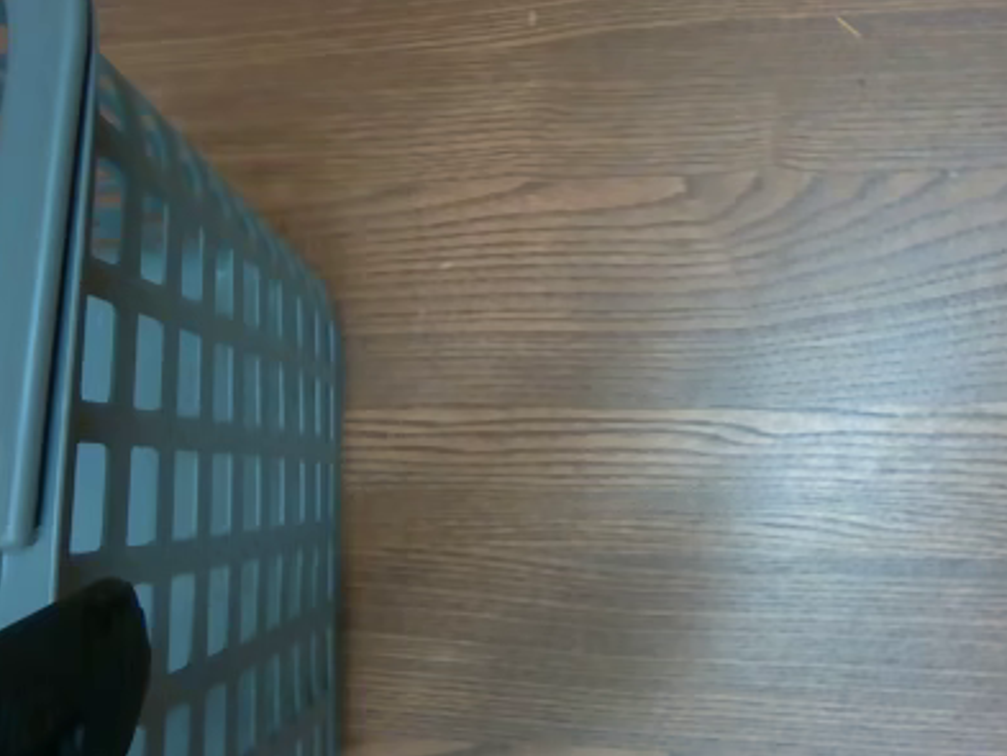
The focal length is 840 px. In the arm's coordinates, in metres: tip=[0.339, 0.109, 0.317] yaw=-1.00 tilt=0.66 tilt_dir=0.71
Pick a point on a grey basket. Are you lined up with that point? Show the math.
Grey basket: at (49, 403)
Going straight down, the gripper lands at: (644, 533)
Offset right in the picture ≈ -0.107 m
Offset up in the picture ≈ 0.032 m
Picture right, in the arm's axes = (cos(yaw), sin(yaw)) = (cos(-1.00), sin(-1.00)) = (0.540, -0.841)
Picture up, in the arm's axes = (-sin(yaw), cos(yaw)) = (0.841, 0.540)
Move = offset right × picture right + offset up × picture up = -0.107 × (0.540, -0.841) + 0.032 × (0.841, 0.540) = (-0.031, 0.107) m
Goal = tip + move = (0.339, 0.109) + (-0.031, 0.107) = (0.308, 0.216) m
Distance to move = √((-0.031)² + 0.107²) = 0.111 m
Lined up (within 0.02 m)? 0.111 ≥ 0.02, so no
